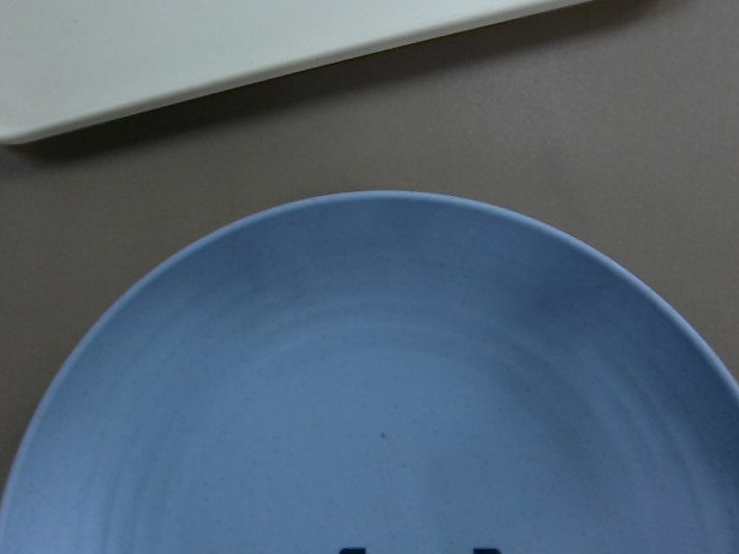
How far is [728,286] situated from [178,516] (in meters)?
0.193

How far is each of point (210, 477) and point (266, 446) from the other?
0.020 meters

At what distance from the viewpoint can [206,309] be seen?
17.7cm

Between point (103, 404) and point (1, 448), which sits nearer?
point (103, 404)

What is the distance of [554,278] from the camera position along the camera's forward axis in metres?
0.167

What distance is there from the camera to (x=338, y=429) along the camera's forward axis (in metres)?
0.182

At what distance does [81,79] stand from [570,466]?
0.227 metres

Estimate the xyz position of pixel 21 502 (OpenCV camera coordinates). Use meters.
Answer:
(-0.101, 0.065, 0.160)

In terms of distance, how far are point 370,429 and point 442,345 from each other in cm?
3.6

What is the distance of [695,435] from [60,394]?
18.4cm

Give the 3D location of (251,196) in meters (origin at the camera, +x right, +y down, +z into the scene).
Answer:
(-0.043, -0.030, 0.204)

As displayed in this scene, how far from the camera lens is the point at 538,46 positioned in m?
0.203

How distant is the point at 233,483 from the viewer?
0.181 meters

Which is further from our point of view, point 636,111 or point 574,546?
point 636,111

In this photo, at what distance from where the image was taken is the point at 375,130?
0.203 m

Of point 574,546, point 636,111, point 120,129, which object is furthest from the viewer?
point 120,129

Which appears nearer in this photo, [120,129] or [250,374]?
[250,374]

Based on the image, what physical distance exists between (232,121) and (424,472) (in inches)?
5.64

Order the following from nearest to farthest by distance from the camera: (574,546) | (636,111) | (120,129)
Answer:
(574,546) < (636,111) < (120,129)

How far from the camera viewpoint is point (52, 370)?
20.0 cm

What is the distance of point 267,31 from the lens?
214 millimetres

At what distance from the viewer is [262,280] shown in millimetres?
179

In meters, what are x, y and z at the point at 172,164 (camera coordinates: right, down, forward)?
(-0.074, -0.043, 0.209)
